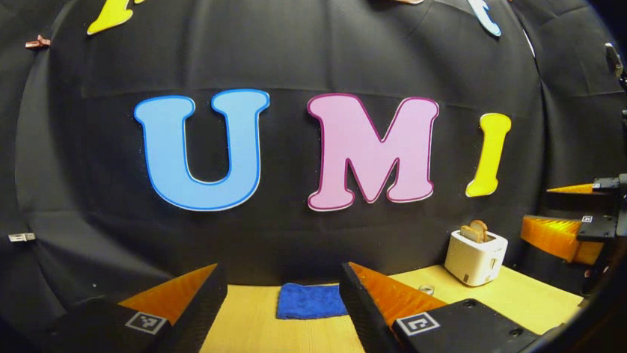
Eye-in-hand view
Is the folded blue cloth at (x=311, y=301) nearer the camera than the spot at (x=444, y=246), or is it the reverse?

The folded blue cloth at (x=311, y=301) is nearer the lens.

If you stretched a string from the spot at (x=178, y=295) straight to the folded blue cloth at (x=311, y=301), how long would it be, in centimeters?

Roughly 60.7 cm in a straight line.

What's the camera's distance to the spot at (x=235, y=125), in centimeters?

Somewhere near 49.3 cm.

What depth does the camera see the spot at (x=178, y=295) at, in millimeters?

The spot at (x=178, y=295) sits about 92 mm away.

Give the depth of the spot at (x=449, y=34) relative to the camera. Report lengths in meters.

It's about 0.510 m away.

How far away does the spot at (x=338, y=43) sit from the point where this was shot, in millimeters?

The camera is 499 mm from the spot at (x=338, y=43).

